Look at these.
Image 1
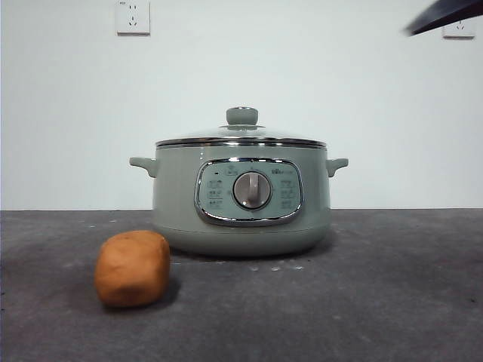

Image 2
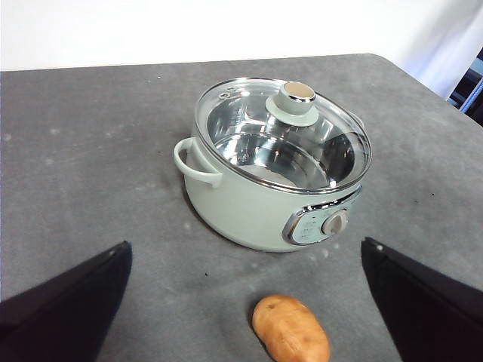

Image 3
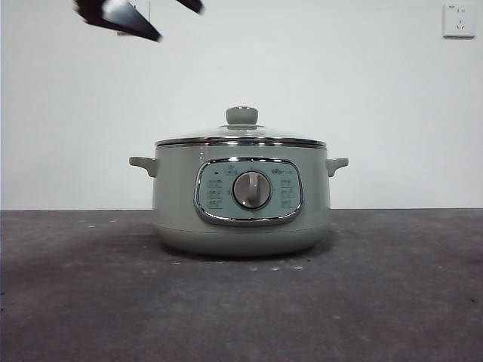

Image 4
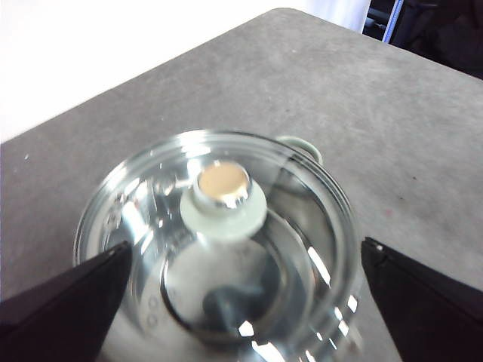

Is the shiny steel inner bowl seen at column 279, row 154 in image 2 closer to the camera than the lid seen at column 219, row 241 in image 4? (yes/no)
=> No.
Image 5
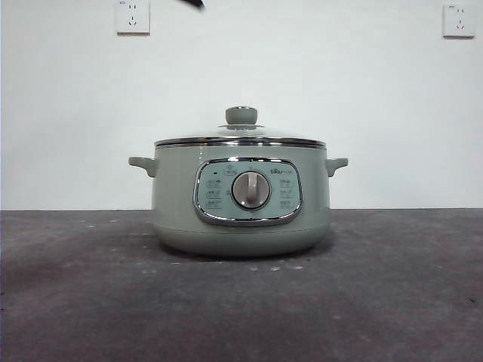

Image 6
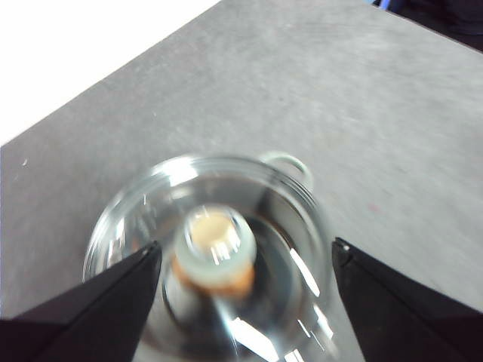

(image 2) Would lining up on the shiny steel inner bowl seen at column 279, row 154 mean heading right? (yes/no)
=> Yes.
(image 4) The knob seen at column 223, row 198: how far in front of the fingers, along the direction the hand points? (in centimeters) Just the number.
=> 12
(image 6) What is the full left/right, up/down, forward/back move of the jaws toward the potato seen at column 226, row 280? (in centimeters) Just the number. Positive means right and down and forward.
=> -2, +11, +13
